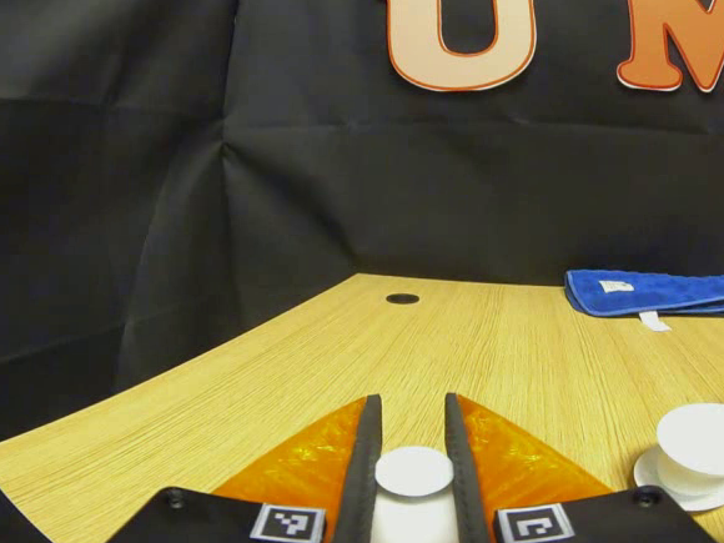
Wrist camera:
### the point at column 71, row 171 vs the point at column 327, row 242, which is further away
That would be the point at column 327, row 242.

### Taking depth into account, what's the distance between the point at column 327, row 242 and the point at column 713, row 316?
That's roughly 29.8 inches.

### Compute the depth of the point at column 115, row 273 in camera coordinates.
About 21.2 inches from the camera.

### From this vantage point, how far off is the point at column 350, row 38?
The depth is 26.9 inches.

